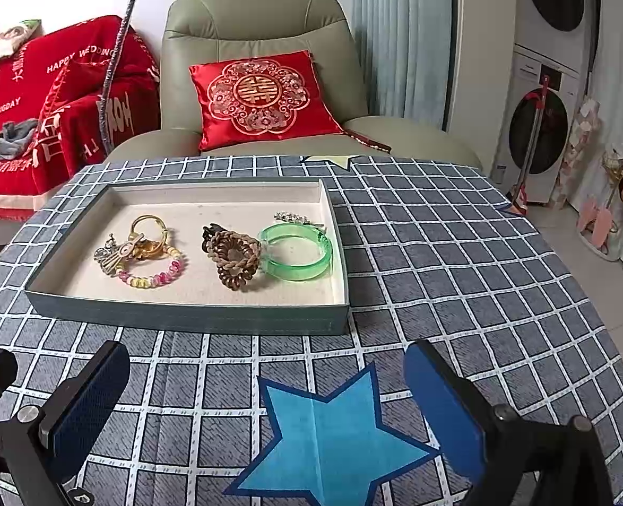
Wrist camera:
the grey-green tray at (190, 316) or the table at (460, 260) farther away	The table
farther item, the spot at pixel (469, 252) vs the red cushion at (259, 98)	The red cushion at (259, 98)
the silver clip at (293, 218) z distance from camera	37.0 centimetres
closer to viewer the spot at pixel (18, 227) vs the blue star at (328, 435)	The blue star at (328, 435)
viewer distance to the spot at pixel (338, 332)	25.4 centimetres
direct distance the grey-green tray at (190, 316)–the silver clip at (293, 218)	17.9 centimetres
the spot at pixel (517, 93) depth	122.3 centimetres
